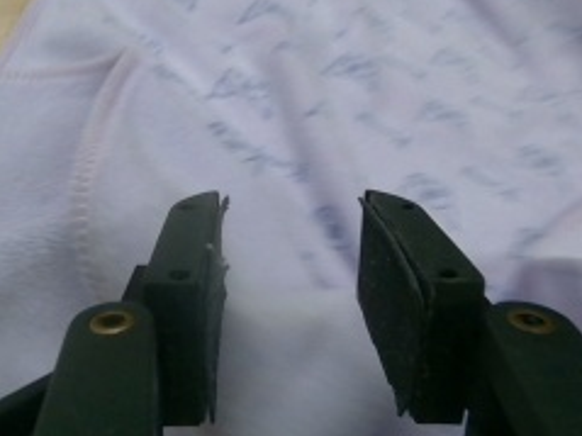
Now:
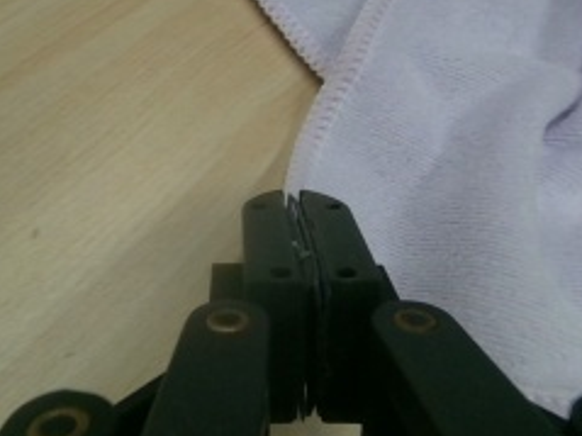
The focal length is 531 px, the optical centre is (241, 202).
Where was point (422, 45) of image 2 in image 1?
hidden
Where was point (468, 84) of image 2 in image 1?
hidden
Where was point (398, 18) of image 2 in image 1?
hidden
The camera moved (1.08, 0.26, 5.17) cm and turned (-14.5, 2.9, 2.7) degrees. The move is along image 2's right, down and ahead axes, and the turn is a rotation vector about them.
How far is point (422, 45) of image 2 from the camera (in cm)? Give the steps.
Same point in image 1: hidden, so can't triangulate
Depth ≈ 14.8 cm
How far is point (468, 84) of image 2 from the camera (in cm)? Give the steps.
Same point in image 1: hidden, so can't triangulate
Depth ≈ 14.8 cm
